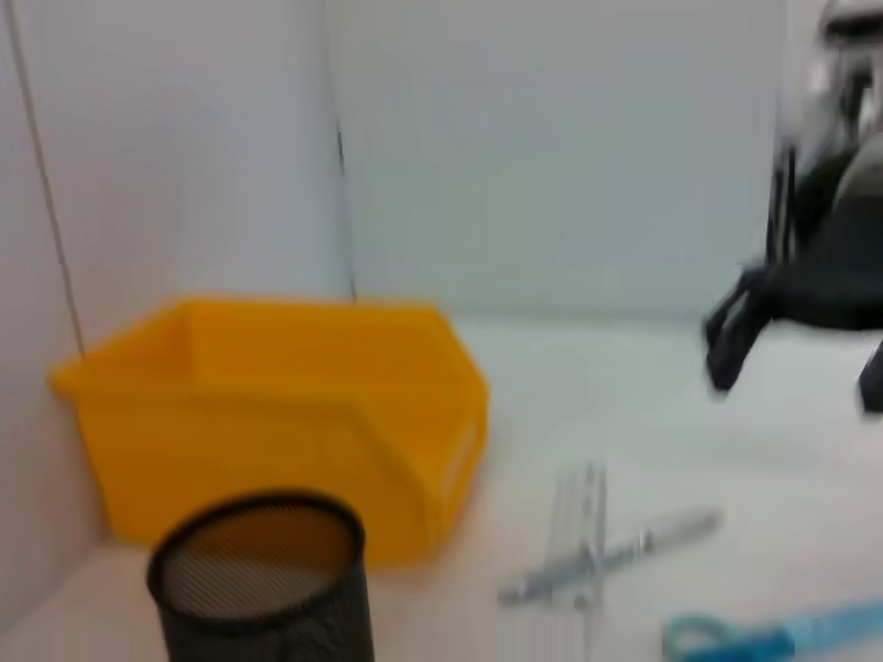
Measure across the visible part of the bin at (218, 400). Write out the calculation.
True size ≈ 23.9 cm
Edges: (80, 426), (485, 439)
Size in the image = √((485 − 80)² + (439 − 426)²) = 405 px
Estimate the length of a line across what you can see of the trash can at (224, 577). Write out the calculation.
True size ≈ 8.0 cm
Edges: (148, 577), (364, 577)
Size in the image = 364 − 148 = 216 px
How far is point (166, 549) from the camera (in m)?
0.334
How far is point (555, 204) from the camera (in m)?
0.797
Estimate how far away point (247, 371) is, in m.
0.579
